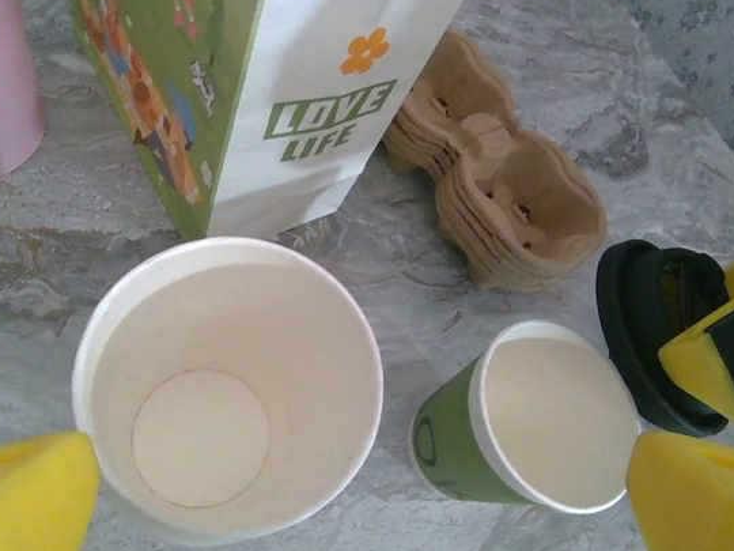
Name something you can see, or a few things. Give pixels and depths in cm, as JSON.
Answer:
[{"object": "taller lidless cup", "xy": [226, 384], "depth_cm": 25.5}, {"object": "lid", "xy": [654, 329], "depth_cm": 21.3}]

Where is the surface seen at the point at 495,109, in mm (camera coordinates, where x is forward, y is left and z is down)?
(399, -96, -125)

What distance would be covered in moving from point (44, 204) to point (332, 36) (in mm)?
216

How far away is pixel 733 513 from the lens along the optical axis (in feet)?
0.231

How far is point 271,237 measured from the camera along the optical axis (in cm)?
36.1

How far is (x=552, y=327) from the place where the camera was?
0.885ft

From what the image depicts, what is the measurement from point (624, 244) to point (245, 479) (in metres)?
0.202

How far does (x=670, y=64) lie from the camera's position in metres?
0.739

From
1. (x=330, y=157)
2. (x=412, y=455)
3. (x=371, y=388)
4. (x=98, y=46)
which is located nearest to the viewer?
(x=371, y=388)

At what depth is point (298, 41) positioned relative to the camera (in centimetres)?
20.3

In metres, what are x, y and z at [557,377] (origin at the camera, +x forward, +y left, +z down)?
(0.296, -0.105, 0.056)

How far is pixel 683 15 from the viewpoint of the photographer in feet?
2.335

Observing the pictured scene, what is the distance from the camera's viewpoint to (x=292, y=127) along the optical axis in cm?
25.1

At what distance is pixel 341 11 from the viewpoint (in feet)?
0.659

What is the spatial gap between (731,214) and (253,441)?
0.565 m

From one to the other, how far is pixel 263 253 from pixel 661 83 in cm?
64.7

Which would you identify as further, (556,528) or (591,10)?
(591,10)

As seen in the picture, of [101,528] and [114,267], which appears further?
[114,267]
